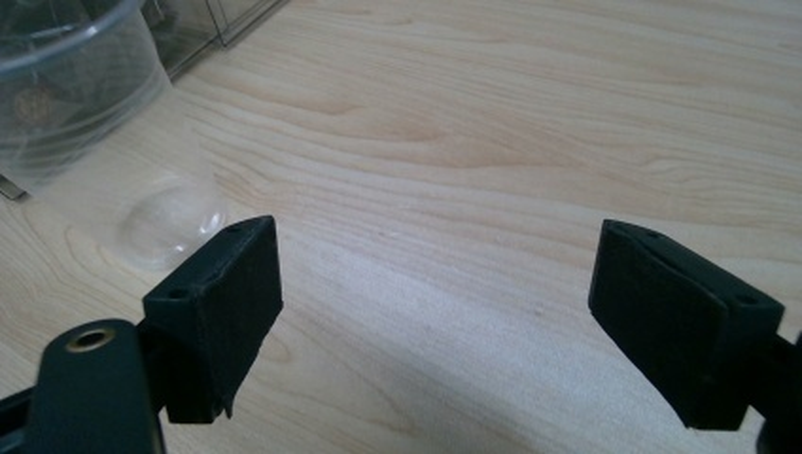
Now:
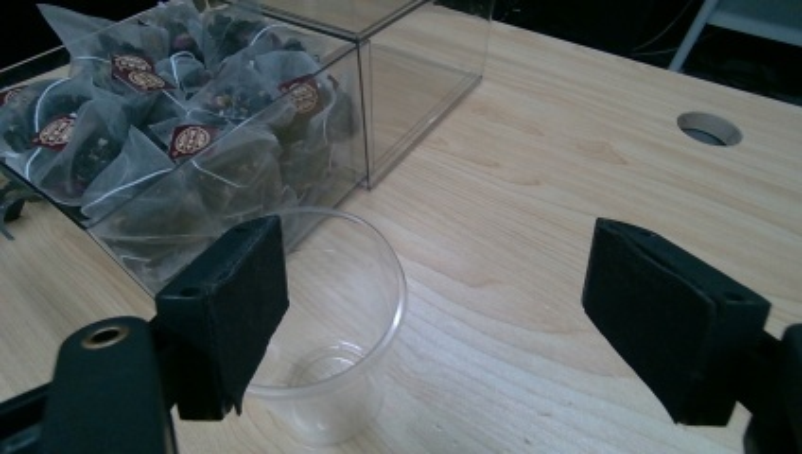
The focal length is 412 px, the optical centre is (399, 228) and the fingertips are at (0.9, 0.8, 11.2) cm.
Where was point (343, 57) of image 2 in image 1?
out of view
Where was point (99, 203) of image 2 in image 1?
out of view
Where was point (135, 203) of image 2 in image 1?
out of view
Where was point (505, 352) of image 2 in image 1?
[365, 163]
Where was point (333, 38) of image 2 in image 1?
out of view
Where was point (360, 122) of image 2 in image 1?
out of view
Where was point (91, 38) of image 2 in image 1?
out of view
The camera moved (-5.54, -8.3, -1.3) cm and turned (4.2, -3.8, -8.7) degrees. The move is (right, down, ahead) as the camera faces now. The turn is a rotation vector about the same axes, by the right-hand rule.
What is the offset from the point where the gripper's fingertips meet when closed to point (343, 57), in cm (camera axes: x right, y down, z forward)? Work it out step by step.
Match in image 1: out of view, so can't triangulate
Estimated depth ≈ 21.1 cm
Right of the camera = (x − centre x) × depth / focal length = (343 − 399) × 21.1 / 412 = -2.9 cm
Down from the camera = (y − centre y) × depth / focal length = (57 − 228) × 21.1 / 412 = -8.8 cm
Offset = (right, down, depth) − fingertips = (-2.9, -8.8, 21.1) − (0.9, 0.8, 11.2) = (-3.8, -9.6, 9.9) cm
Between the fingers? no
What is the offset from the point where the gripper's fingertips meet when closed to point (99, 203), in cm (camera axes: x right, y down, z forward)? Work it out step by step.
Match in image 1: out of view, so can't triangulate
Estimated depth ≈ 15.6 cm
Right of the camera ≈ -11.5 cm
Down from the camera ≈ -1.0 cm
Offset = (right, down, depth) − fingertips = (-11.5, -1.0, 15.6) − (0.9, 0.8, 11.2) = (-12.4, -1.8, 4.4) cm
Between the fingers? no
